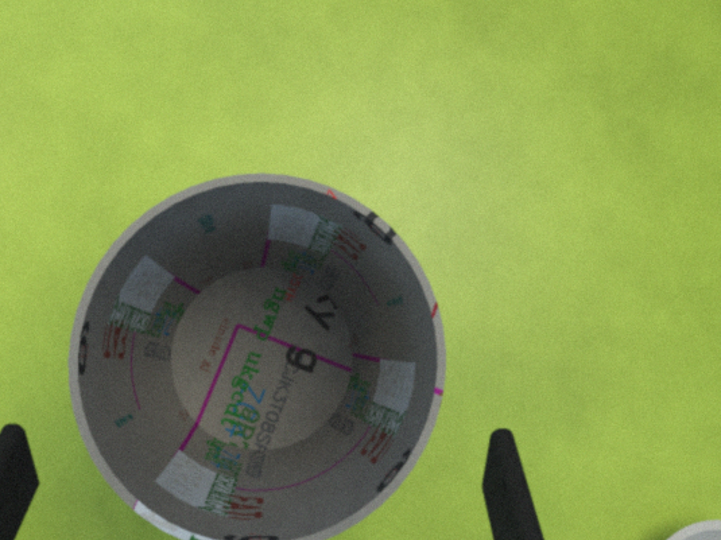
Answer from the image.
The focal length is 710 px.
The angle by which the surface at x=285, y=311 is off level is 0 deg.
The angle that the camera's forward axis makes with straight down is 10 deg.
